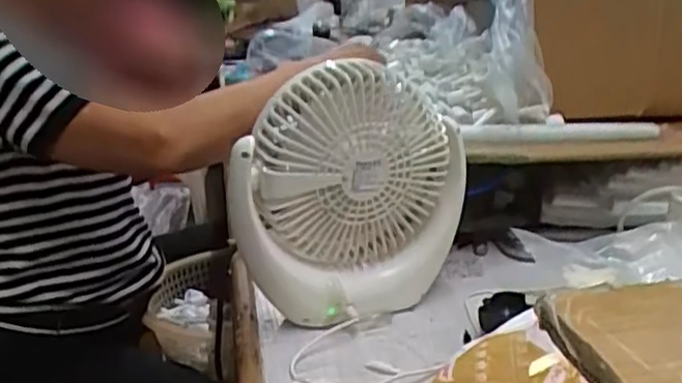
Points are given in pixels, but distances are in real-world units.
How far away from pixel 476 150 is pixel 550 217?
0.186 metres

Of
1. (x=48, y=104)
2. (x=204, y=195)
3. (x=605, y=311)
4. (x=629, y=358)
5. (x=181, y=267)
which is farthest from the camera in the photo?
(x=204, y=195)

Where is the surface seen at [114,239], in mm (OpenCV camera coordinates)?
(-287, 61, 884)

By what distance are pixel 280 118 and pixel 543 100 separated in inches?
11.99

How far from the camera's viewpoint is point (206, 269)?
1.121 metres

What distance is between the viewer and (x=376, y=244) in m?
0.628

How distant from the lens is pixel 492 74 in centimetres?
73.5

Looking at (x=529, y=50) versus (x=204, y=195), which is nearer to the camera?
(x=529, y=50)

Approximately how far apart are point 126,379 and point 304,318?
0.413 metres

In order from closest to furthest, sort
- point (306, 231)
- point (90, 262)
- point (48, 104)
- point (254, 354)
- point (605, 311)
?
point (605, 311), point (254, 354), point (306, 231), point (48, 104), point (90, 262)

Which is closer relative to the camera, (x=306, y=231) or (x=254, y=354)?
(x=254, y=354)

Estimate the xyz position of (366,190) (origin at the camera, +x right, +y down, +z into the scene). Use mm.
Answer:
(20, 0, 562)

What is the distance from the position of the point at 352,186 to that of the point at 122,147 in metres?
0.345

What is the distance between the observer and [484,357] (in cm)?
43.5

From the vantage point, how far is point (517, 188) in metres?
0.934

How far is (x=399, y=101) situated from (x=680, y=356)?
32.1 cm

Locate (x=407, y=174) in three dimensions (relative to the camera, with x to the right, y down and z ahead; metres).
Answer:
(0.056, -0.014, 0.581)

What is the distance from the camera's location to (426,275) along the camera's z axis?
0.617 m

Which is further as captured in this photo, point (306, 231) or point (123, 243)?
point (123, 243)

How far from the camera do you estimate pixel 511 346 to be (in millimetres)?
431

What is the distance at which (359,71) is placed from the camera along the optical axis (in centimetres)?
55.1

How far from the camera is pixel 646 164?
76.0 cm

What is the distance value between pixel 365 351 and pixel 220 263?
0.627 meters
